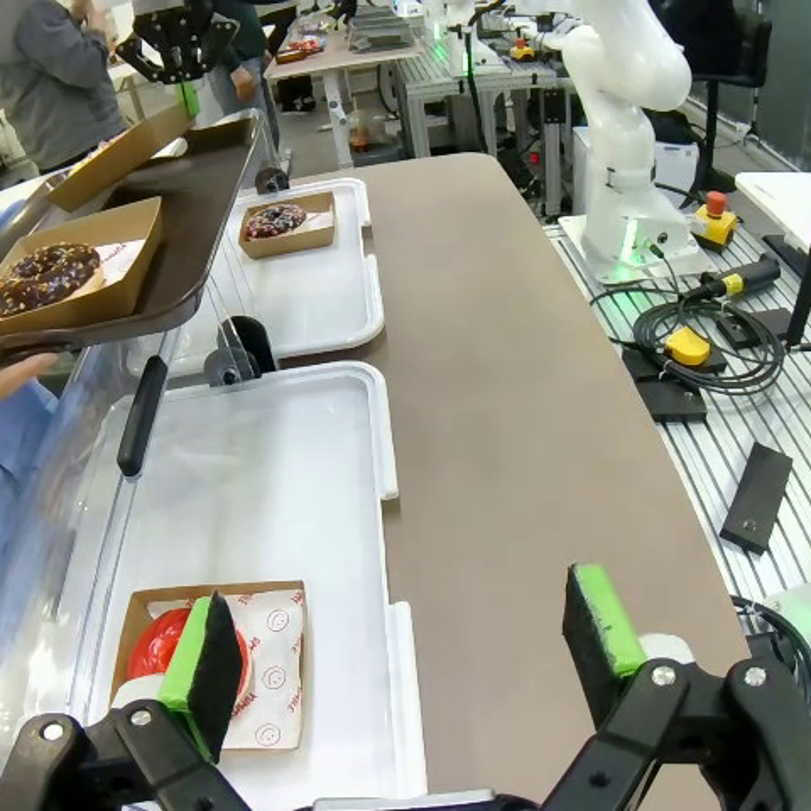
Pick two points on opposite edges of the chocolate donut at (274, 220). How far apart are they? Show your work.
True span ≈ 8.7 cm
Edge pixels: (247, 225), (305, 215)
Span in the image = √((305 − 247)² + (225 − 215)²) = 59 px
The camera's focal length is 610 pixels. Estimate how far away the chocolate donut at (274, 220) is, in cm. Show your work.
Distance = focal length × true span / span in the image = 610 × 8.7 / 59 = 89.9 cm
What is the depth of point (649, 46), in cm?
65.8
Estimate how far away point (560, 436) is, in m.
0.540
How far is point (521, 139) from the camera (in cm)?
267.1
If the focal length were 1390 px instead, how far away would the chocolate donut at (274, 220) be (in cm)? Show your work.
Distance = focal length × true span / span in the image = 1390 × 8.7 / 59 = 205.0 cm
